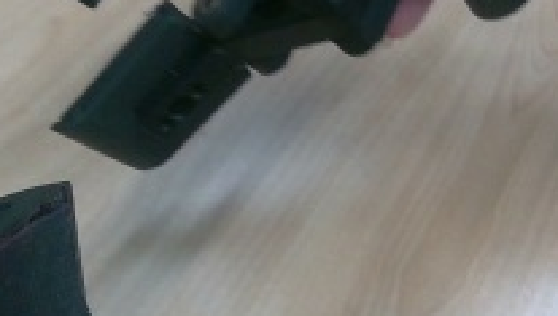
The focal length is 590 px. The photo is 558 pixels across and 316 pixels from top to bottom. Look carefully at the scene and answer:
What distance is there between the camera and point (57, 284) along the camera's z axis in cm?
8.3

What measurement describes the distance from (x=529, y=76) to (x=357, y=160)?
10.6cm

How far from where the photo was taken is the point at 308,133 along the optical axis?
268mm

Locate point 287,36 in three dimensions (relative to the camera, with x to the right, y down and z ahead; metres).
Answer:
(0.002, -0.023, 0.114)

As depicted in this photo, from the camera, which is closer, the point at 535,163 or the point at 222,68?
the point at 222,68

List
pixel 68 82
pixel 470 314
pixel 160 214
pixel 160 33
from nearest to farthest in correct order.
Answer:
pixel 160 33 → pixel 470 314 → pixel 160 214 → pixel 68 82

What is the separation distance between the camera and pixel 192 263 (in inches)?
9.03

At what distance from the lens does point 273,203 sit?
9.68 inches

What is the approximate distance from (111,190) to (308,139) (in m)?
0.088

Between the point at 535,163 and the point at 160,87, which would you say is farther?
the point at 535,163

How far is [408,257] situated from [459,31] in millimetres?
140

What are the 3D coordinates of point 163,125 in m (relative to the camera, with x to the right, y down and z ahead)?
(-0.025, -0.007, 0.131)

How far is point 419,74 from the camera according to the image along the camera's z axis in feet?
0.956

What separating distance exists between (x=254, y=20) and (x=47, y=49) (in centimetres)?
21.2

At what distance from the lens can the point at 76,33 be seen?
0.305 metres

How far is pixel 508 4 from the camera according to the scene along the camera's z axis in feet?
0.633

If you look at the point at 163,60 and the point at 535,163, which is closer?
the point at 163,60

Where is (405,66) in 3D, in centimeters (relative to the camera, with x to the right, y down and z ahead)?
(6.4, -4.6, 29.5)

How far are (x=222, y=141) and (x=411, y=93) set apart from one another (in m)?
0.094

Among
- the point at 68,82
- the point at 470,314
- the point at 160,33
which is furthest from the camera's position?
the point at 68,82

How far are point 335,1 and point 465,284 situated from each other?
0.155 m

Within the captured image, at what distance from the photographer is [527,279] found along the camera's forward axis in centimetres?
22.6

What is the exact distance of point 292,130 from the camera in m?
0.269
